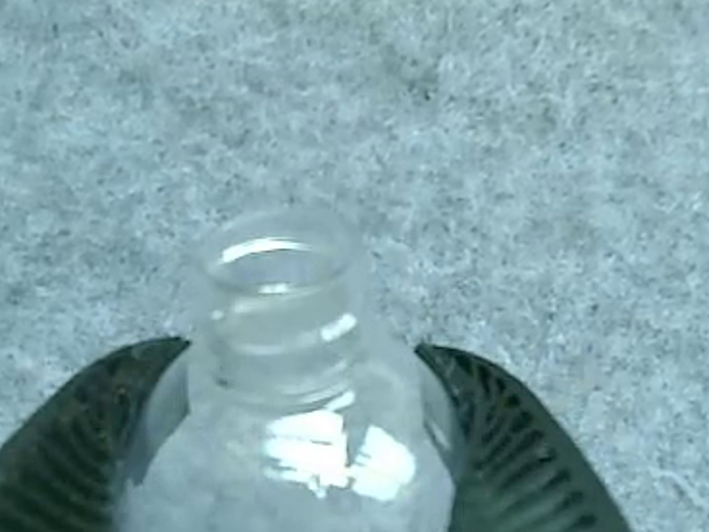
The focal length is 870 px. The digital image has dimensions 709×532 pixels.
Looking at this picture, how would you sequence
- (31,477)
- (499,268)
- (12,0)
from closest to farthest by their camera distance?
(31,477)
(12,0)
(499,268)

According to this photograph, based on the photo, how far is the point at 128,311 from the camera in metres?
0.175

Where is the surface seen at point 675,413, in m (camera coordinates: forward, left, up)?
(0.206, -0.074, -0.034)

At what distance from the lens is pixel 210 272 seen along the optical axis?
0.172 m

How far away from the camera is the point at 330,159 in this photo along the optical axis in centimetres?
18.0

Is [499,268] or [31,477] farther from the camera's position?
[499,268]

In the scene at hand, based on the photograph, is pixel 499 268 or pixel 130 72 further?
pixel 499 268

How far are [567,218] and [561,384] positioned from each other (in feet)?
0.122

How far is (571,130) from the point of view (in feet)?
0.626

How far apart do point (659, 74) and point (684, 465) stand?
0.090 metres

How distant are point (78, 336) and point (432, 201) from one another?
3.08 inches

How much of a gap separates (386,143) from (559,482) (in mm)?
101

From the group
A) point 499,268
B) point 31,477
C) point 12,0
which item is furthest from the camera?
point 499,268

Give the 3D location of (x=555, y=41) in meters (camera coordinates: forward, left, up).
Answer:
(0.188, -0.044, 0.049)

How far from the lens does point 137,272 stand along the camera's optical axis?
175 mm

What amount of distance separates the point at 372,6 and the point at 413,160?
3.3 cm

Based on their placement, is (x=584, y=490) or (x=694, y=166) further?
(x=694, y=166)

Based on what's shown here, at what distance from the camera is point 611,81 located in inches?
7.54

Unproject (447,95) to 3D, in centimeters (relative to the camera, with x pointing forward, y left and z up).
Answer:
(18.4, -2.0, 3.6)

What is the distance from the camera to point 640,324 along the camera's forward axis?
0.659ft

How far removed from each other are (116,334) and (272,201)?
41mm

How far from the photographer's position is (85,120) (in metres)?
0.169

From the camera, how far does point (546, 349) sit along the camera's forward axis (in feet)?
0.645
